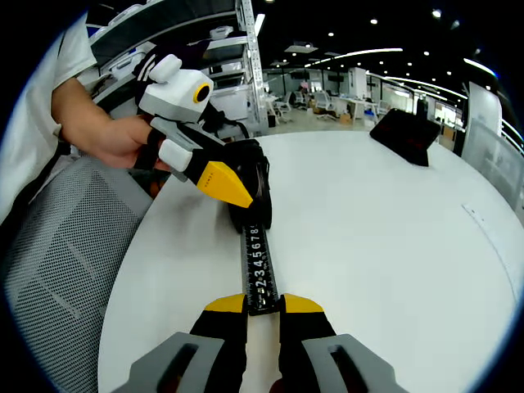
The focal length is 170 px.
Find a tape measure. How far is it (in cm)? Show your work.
Pixel: (257, 268)
Opposite edges: (243, 271), (272, 266)
Span in pixels = √((272 - 243)² + (271 - 266)²) = 29 px
True span ≈ 2.3 cm
Depth = focal length · true span / span in pixels = 170 · 2.3 / 29 = 13.5 cm
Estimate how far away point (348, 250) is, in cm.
15.5
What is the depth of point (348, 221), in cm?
18.5
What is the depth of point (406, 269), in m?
0.12
